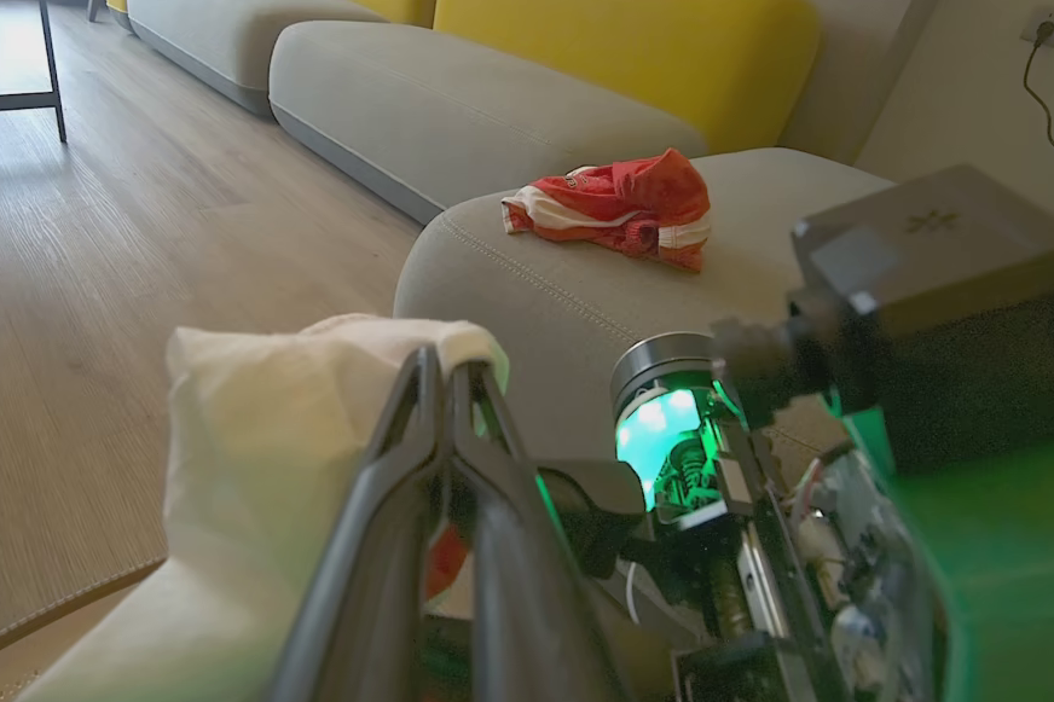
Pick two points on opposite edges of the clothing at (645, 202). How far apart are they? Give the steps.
True size ≈ 18.2 cm
Edge pixels: (539, 180), (707, 215)
Apparent size = √((707 − 539)² + (215 − 180)²) = 172 px
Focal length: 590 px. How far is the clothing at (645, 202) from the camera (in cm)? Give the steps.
Depth = focal length × true size / apparent size = 590 × 18.2 / 172 = 62.4 cm
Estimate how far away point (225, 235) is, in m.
1.25
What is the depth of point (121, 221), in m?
1.23
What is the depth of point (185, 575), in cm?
11.2
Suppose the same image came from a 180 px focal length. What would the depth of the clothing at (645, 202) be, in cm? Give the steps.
Depth = focal length × true size / apparent size = 180 × 18.2 / 172 = 19.0 cm
